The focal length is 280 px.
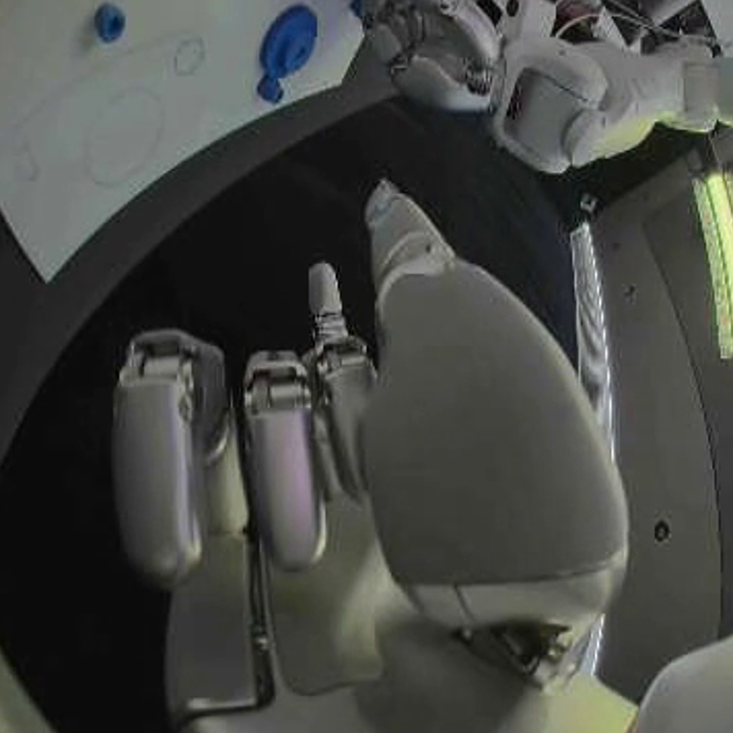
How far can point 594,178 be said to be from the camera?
1.863 meters

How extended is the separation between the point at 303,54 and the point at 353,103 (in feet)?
0.904

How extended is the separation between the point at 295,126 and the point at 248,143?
8.9 centimetres

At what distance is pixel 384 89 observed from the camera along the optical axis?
461 millimetres

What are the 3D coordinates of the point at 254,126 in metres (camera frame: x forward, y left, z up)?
(0.256, 0.135, 0.213)

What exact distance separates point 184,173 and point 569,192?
315.1cm

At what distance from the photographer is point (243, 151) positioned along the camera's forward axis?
0.275 meters

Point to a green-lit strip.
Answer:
(731,260)

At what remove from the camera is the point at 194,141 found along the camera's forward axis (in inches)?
7.27

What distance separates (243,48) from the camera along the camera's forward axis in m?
0.149

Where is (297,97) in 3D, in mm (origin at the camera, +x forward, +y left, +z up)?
(263, 90, 251)

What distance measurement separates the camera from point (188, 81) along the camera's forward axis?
13.3 cm

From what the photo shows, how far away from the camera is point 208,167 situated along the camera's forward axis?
9.54 inches

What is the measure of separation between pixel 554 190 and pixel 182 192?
3.097 meters

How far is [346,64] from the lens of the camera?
0.280 meters
